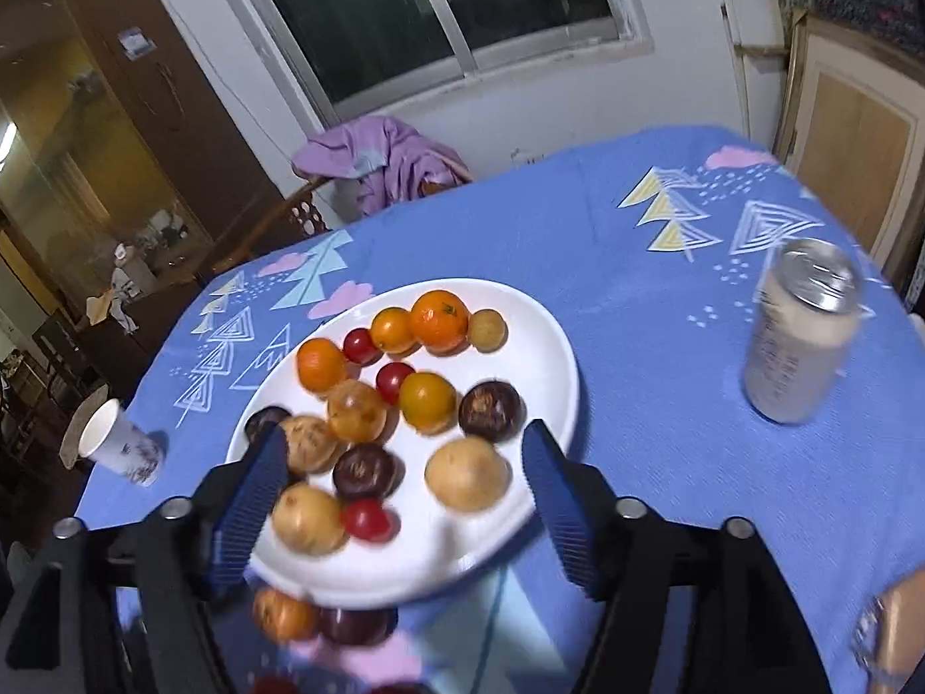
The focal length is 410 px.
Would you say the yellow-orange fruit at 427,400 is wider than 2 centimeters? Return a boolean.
true

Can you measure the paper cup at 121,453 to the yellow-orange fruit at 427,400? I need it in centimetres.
approx. 32.8 centimeters

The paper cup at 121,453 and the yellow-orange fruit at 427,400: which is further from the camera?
the paper cup

